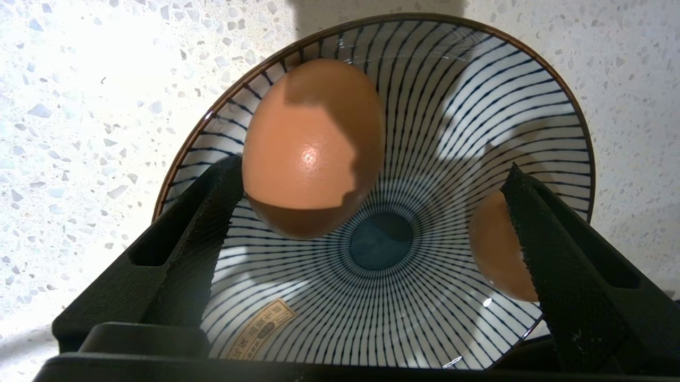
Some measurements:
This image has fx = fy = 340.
Of the surface at column 396, row 119 and the surface at column 435, row 308, the camera is farther from the surface at column 435, row 308.
The surface at column 574, row 16 has a depth from the camera of 15 centimetres.
The depth offset of the surface at column 534, row 364 relative to the surface at column 525, row 311 is 6 centimetres.
The distance between the lens and the surface at column 432, row 138 is 14 centimetres.
The surface at column 68, row 19 lies at roughly 11 centimetres from the camera.
Measured point to point, the surface at column 396, row 119 and the surface at column 432, row 138 are 2 centimetres apart.
The surface at column 435, row 308 and the surface at column 525, row 311 are 4 centimetres apart.
